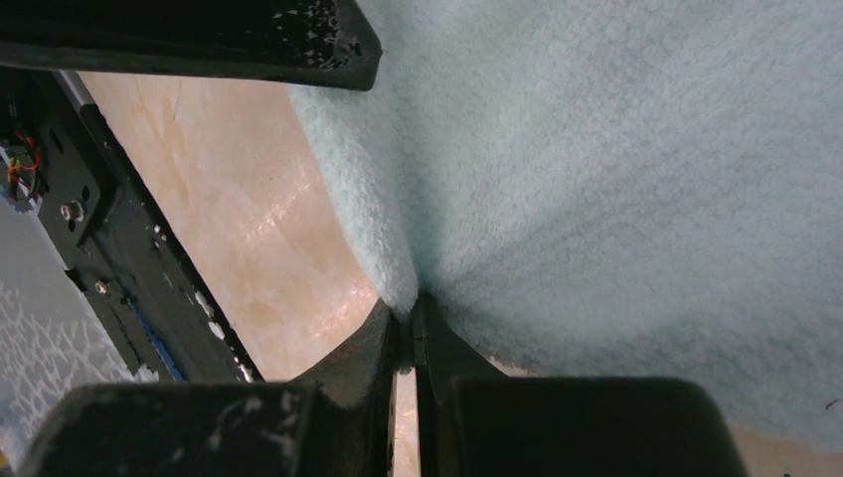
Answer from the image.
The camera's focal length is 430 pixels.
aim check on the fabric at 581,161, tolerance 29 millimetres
nope
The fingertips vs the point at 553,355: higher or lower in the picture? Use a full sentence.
The fingertips are higher in the picture.
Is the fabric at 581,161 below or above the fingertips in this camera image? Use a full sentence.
The fabric at 581,161 appears above the fingertips in the camera image.
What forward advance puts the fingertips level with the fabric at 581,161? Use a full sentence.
The axial distance from the jaws to the fabric at 581,161 is 0.3 inches.
